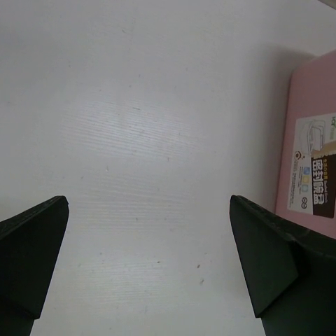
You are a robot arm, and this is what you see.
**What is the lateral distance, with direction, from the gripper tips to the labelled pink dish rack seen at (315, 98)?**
right 25 cm

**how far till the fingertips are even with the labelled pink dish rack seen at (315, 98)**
27 cm

